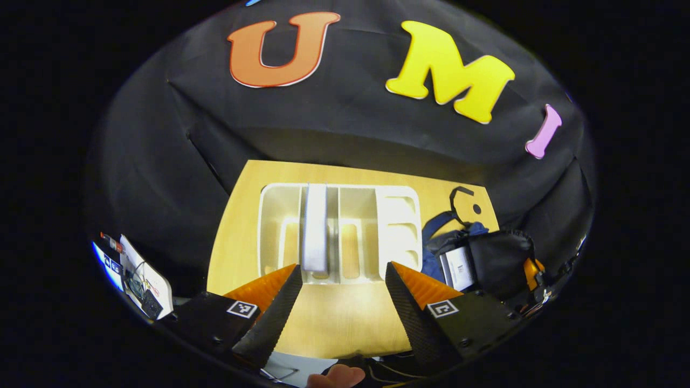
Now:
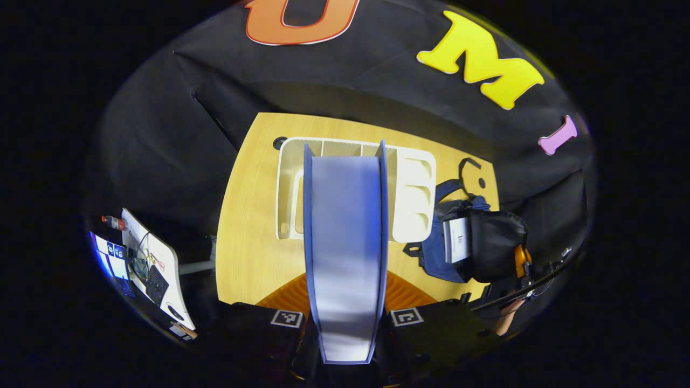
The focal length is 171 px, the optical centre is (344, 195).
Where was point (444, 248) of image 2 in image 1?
[445, 282]
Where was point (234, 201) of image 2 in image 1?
[223, 244]
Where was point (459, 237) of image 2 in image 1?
[458, 267]
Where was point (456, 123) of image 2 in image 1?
[438, 152]
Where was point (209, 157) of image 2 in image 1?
[203, 200]
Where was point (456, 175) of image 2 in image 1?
[448, 207]
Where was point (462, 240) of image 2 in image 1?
[463, 269]
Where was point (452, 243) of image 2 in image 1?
[451, 275]
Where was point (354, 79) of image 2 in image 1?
[331, 122]
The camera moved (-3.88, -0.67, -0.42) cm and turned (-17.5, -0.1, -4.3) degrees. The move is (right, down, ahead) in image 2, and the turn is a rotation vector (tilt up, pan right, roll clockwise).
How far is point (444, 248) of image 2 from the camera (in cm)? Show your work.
Same point in image 1: (445, 282)
Lens distortion: too large to triangulate
Estimated depth ~ 46.3 cm
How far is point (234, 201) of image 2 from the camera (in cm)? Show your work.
Same point in image 1: (223, 244)
Lens distortion: too large to triangulate
Estimated depth ~ 41.4 cm
